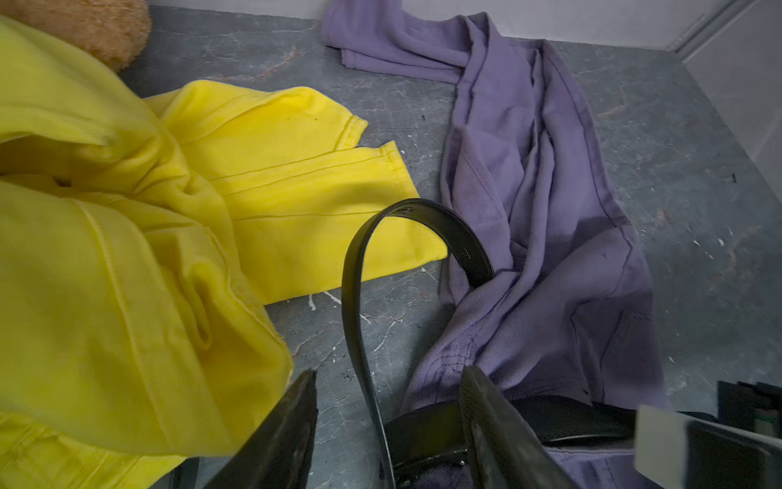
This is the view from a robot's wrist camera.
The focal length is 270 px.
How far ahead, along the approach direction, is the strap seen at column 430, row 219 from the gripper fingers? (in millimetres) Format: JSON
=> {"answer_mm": 195}
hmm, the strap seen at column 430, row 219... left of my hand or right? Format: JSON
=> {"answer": "right"}
